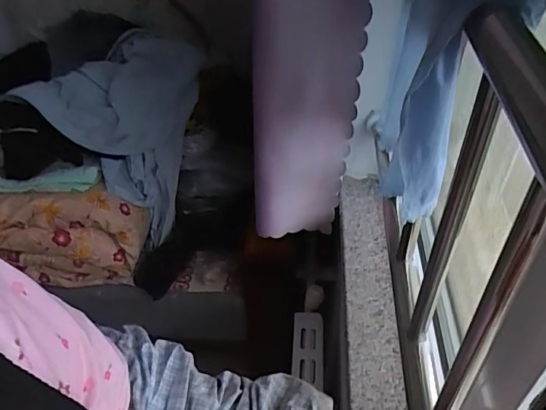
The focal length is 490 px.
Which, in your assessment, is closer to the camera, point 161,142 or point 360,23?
point 360,23

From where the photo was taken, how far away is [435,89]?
42.7 cm

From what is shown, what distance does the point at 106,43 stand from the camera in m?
1.091

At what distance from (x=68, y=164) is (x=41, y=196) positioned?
8.9cm

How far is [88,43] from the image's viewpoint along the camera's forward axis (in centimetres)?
112.4

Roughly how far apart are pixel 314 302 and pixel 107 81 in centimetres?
63.1

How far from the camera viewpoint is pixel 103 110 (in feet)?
3.376

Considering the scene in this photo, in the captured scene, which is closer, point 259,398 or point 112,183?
point 259,398

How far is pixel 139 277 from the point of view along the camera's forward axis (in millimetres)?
1157

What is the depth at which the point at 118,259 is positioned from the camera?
3.498 feet

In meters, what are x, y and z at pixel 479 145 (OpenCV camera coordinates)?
(0.172, -0.050, 0.415)

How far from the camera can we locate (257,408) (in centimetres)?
32.0

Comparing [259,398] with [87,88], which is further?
[87,88]

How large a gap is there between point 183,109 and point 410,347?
0.697m

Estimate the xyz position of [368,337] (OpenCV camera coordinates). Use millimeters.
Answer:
(140, 196, 720)

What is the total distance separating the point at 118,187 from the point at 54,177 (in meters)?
0.131

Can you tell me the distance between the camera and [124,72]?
1.048 metres

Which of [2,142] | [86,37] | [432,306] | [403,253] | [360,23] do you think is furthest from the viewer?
[86,37]

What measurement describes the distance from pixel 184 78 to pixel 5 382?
2.964 ft

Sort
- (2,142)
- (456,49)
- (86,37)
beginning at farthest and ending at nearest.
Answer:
(86,37) > (2,142) > (456,49)

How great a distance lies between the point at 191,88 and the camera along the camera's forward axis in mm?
1043

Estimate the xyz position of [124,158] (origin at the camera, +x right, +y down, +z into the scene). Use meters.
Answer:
(-0.318, -0.098, 1.045)

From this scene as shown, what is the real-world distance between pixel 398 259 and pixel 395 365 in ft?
0.510
